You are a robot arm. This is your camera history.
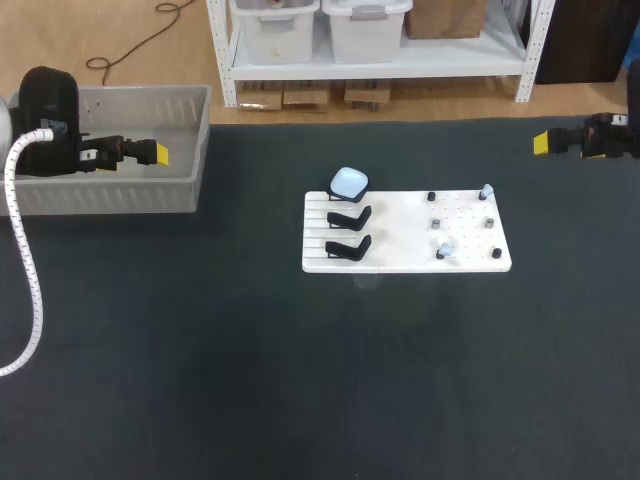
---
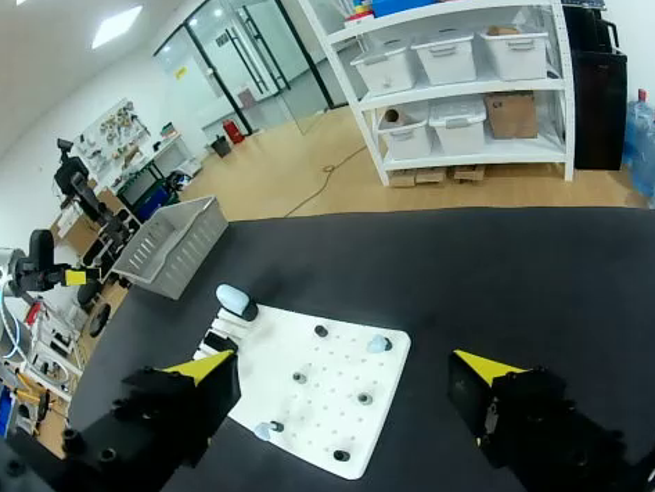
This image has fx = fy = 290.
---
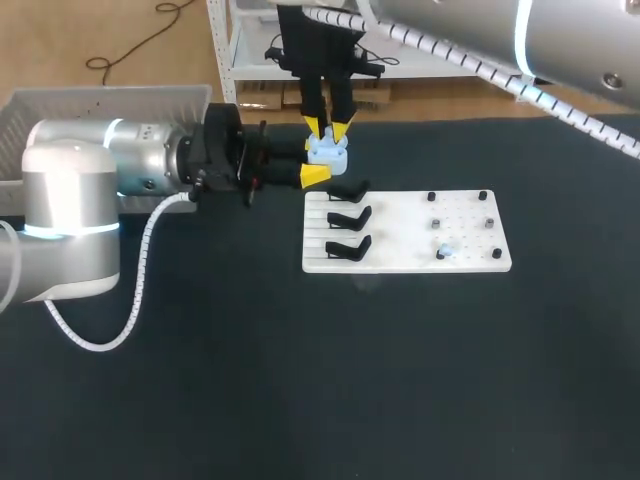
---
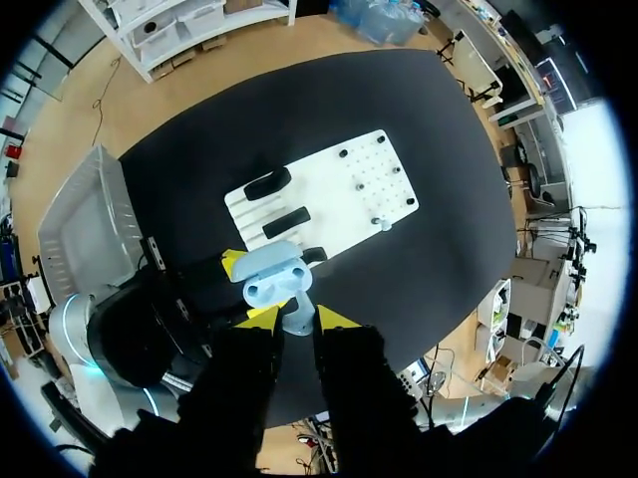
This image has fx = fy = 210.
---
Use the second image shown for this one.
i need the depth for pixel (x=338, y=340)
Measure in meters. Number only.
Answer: 0.31
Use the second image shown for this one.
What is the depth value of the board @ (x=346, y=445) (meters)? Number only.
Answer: 0.22
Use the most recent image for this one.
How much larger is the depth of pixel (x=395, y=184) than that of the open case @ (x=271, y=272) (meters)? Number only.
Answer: 0.20
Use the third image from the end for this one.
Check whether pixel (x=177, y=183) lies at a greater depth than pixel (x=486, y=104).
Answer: yes
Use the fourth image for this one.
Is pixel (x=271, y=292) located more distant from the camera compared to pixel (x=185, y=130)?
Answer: no
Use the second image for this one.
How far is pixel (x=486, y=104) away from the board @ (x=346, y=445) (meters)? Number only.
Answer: 1.62
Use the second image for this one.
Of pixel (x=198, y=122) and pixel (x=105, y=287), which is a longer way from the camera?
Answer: pixel (x=198, y=122)
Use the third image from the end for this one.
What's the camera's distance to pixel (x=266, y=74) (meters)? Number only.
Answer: 3.39
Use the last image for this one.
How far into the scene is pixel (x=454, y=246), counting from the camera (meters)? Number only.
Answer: 0.37
